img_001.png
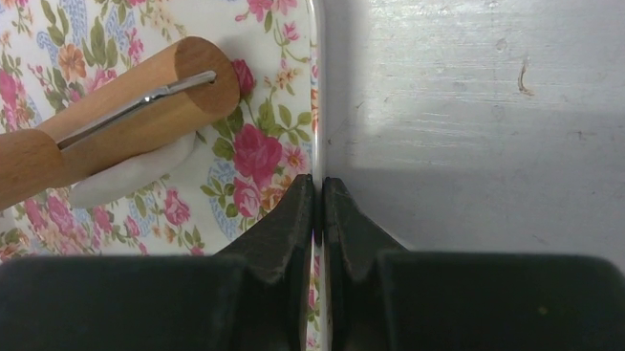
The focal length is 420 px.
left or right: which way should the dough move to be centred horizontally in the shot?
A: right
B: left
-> A
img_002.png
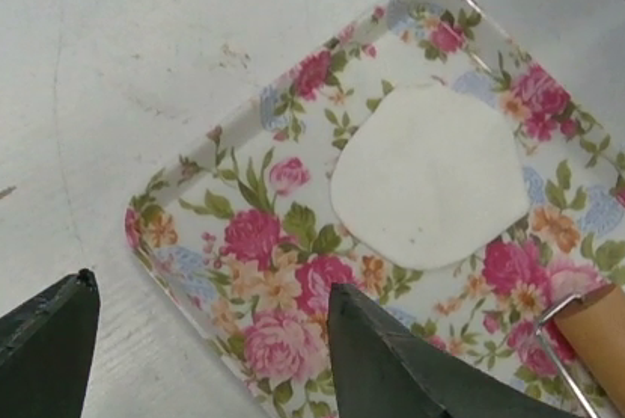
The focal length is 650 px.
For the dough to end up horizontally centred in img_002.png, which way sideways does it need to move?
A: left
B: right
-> A
